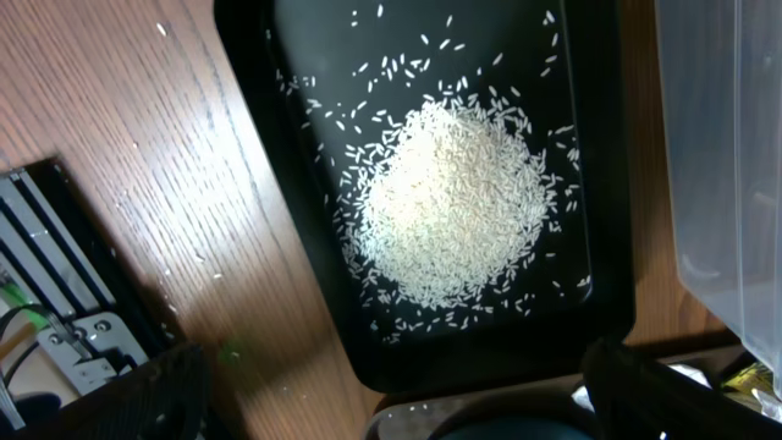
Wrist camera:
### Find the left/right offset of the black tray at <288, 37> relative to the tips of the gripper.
Left 59 millimetres.

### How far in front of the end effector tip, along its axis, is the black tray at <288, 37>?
178 millimetres.

